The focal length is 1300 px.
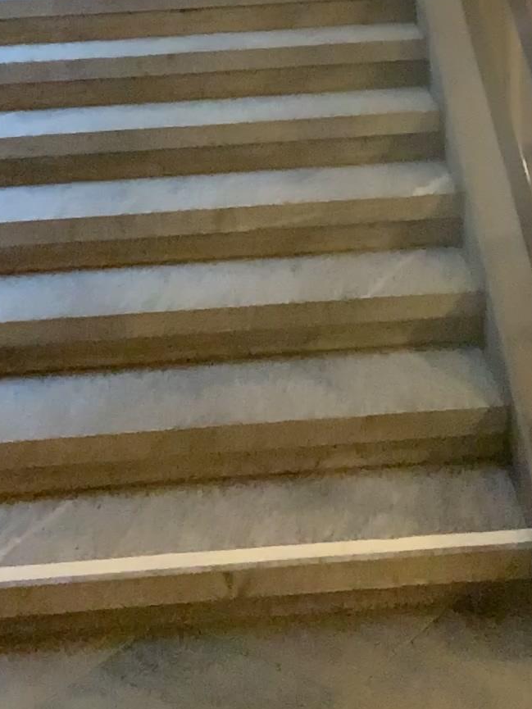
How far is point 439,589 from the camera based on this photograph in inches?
104

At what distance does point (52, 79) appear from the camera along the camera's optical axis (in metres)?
3.83

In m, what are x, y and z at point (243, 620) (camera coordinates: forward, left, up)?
(2.66, 0.04, -0.52)

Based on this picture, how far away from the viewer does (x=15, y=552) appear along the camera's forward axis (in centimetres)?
271

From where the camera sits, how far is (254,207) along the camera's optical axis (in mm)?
3453

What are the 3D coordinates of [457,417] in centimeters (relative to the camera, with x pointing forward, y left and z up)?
(292, -42, -14)

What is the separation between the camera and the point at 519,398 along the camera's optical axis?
2.70m

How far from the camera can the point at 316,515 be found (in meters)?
2.76

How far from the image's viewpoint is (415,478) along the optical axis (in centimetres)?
288

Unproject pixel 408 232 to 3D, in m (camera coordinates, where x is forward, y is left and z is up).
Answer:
(3.38, -0.37, 0.31)

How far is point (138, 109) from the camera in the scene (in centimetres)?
373

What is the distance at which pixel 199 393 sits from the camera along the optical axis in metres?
3.05
